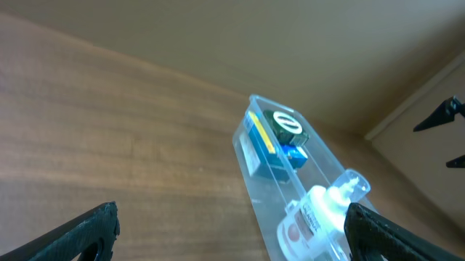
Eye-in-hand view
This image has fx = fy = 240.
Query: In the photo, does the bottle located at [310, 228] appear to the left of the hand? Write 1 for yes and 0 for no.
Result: 0
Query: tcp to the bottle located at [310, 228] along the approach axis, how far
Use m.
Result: Roughly 0.103 m.
